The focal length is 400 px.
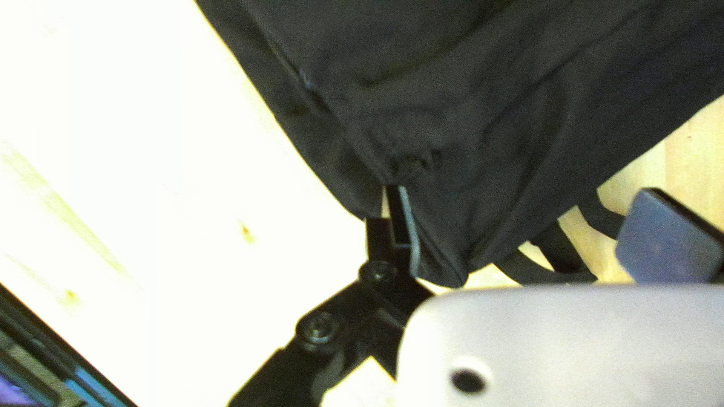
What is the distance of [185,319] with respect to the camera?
32.6 centimetres

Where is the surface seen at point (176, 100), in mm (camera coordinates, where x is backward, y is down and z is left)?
(-263, -65, 118)

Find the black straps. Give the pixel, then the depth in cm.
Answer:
[562,252], 38.1 cm

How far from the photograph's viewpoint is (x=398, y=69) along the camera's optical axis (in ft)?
0.81

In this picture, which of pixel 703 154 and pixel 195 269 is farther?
pixel 703 154

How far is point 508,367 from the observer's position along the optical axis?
66 millimetres

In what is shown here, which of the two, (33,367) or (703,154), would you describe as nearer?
(33,367)

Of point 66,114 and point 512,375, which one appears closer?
point 512,375

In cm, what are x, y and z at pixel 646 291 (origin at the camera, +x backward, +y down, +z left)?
(-8.0, 1.9, -5.9)

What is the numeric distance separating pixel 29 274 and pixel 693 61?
0.47 metres

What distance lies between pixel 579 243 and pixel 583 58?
0.795ft

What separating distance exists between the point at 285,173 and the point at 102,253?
0.14 meters

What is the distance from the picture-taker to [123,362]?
0.33 m

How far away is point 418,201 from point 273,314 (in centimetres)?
16.8

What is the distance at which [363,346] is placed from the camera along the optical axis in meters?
0.10

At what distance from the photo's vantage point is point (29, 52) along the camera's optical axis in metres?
0.23

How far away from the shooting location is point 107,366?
324mm

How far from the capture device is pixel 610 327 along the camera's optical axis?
2.82 inches
